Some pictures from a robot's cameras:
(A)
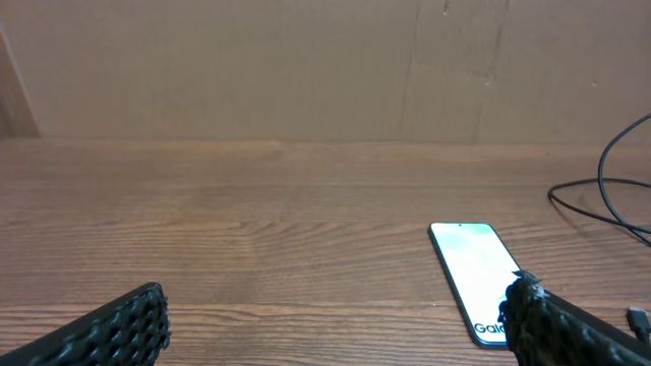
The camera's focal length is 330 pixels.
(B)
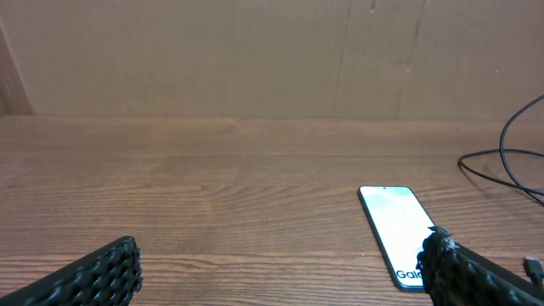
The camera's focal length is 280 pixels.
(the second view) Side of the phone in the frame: right.
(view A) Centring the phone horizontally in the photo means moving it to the left.
